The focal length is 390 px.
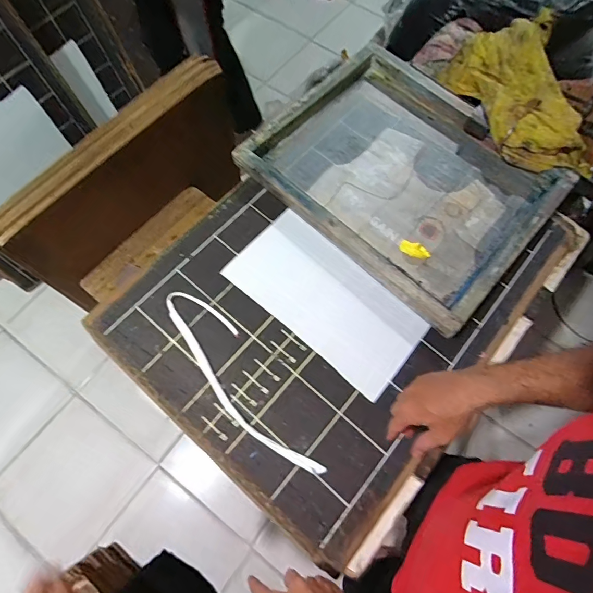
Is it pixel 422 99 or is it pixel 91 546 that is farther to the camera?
pixel 91 546

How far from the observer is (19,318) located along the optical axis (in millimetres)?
1491

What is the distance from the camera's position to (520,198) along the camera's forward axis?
0.830 m

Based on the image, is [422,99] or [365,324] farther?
[422,99]

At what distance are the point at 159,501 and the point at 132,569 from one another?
0.191 metres

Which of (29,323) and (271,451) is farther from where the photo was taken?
(29,323)

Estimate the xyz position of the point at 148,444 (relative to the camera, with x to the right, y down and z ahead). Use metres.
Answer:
(-0.510, 0.511, 1.358)

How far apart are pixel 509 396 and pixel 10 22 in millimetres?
1561

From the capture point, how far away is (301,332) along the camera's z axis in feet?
2.341

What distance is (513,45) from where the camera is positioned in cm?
86.4

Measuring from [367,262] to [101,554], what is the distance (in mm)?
1165

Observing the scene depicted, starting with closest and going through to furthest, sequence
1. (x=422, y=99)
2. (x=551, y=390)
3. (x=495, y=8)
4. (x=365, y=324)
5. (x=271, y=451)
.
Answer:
(x=551, y=390)
(x=271, y=451)
(x=365, y=324)
(x=422, y=99)
(x=495, y=8)

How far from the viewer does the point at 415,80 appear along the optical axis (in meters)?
0.879

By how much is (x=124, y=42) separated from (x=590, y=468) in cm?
184.8

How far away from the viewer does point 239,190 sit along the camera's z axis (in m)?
0.800

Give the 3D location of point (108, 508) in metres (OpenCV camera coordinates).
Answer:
(-0.608, 0.686, 1.278)

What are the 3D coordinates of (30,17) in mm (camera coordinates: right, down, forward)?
(-823, -863, 1213)

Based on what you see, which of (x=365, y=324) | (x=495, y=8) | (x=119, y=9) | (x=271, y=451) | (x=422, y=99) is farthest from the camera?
(x=119, y=9)

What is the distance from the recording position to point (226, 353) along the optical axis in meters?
0.690

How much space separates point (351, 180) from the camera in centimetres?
82.7

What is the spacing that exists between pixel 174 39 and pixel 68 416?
1261 mm

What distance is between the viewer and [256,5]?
202.6cm

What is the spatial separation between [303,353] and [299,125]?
0.514 meters
